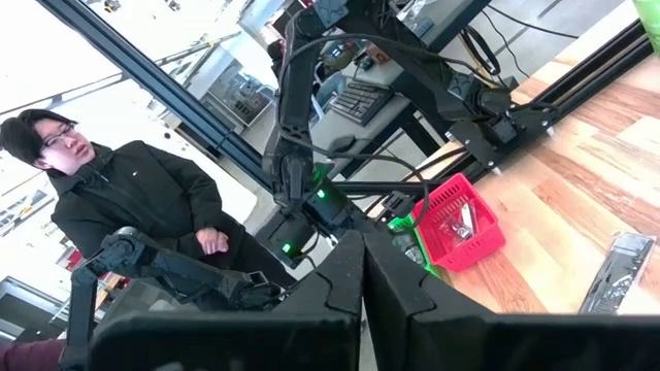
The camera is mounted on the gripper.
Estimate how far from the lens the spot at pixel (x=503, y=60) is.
The spot at pixel (x=503, y=60) sits about 2.528 m away.
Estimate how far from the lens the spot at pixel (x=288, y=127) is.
The spot at pixel (x=288, y=127) sits about 0.435 m away.
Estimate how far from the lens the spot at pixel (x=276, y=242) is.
The spot at pixel (x=276, y=242) sits about 0.443 m away.
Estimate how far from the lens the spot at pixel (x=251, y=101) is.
The spot at pixel (x=251, y=101) sits about 4.652 m away.
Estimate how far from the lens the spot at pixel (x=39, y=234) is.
The spot at pixel (x=39, y=234) sits about 3.581 m away.
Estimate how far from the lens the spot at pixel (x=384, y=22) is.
The spot at pixel (x=384, y=22) sits about 0.482 m away.
